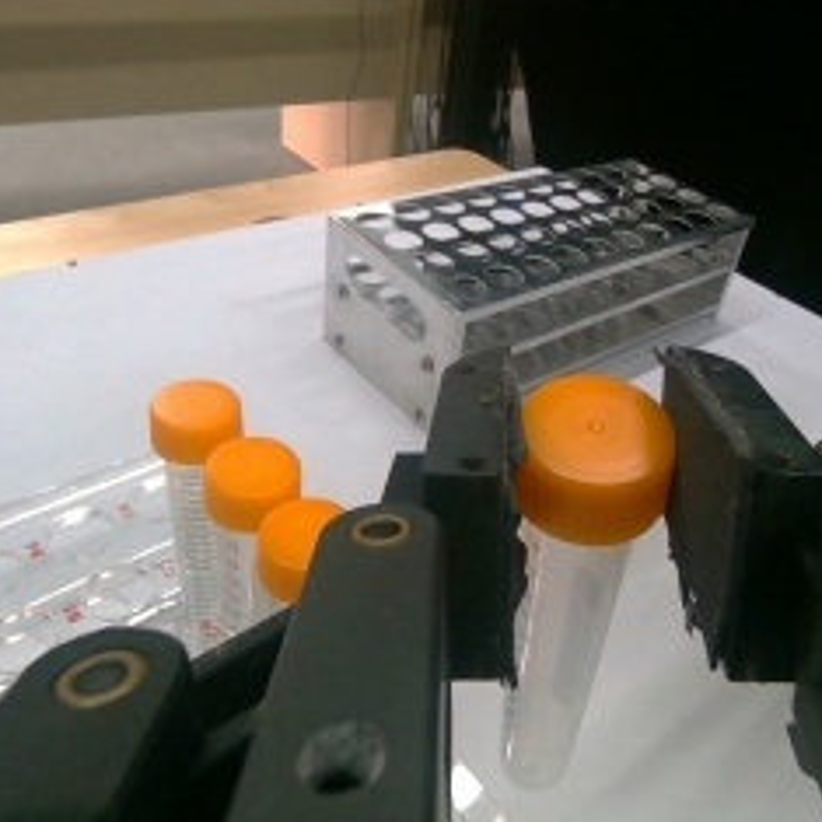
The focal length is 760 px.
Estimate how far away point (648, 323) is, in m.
0.456
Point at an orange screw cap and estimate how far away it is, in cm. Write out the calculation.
Pixel: (250, 473)
Endpoints: (204, 486), (299, 486)
Size in the image = 299 - 204 = 95 px
Real size ~ 2.0 cm
Depth = focal length * real size / size in the image = 760 * 2.0 / 95 = 16.0 cm
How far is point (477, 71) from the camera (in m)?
1.524
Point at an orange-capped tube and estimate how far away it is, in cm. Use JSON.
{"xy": [596, 470], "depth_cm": 9.5}
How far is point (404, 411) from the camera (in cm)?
38.1
